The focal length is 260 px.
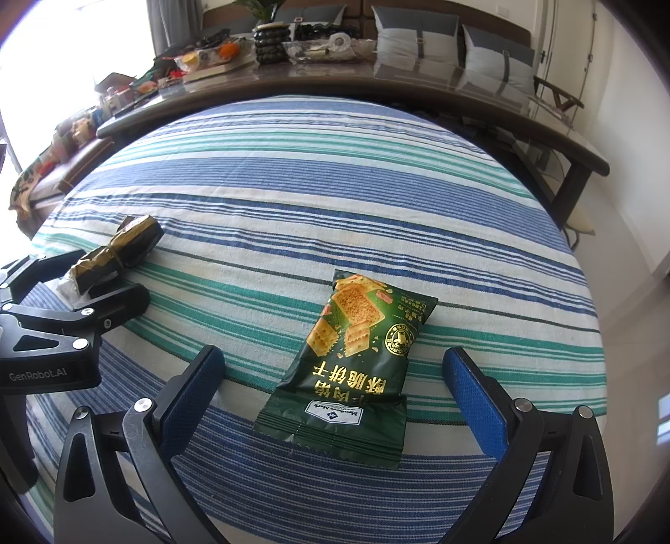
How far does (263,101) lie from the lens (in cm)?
34.7

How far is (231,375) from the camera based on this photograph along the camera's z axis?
0.106 meters

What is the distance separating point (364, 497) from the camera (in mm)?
75

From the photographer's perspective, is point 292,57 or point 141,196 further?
point 292,57

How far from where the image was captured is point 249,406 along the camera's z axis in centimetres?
9.8

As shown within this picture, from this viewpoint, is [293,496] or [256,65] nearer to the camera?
[293,496]

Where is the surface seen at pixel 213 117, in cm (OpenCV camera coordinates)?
(-18.5, -24.7, 31.6)

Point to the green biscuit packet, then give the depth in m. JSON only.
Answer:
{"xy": [356, 347], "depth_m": 0.099}

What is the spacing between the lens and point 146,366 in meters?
0.105

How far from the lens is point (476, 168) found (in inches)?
8.56

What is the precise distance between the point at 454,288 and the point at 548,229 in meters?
0.139

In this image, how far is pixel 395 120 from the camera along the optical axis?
283mm

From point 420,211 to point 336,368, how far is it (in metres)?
0.126

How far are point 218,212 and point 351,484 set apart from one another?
0.186 metres

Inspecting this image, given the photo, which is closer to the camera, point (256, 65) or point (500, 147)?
point (256, 65)

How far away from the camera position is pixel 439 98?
0.321 meters

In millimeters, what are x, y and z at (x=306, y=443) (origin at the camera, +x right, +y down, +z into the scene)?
(-9, 57, 74)

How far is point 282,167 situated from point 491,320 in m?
0.195
